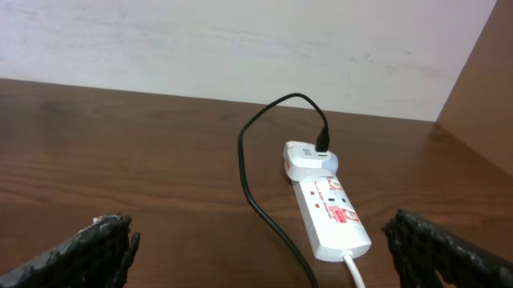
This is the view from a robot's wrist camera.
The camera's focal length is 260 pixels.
Prompt: How far does the TCP still need to travel forward to reach the level of the white adapter at (339, 238) in cm? Return JSON.
Response: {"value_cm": 13.4}

Prompt: Estimate the left/right move needed to align the gripper with the white adapter at (339, 238). Use cm. Return JSON. Positive means right.
Response: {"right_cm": 8.8}

Prompt: Find the gripper-frame vertical offset from the pointing axis to the white adapter at (339, 238). Use cm. Return JSON. Positive means up.
Response: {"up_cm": -13.3}

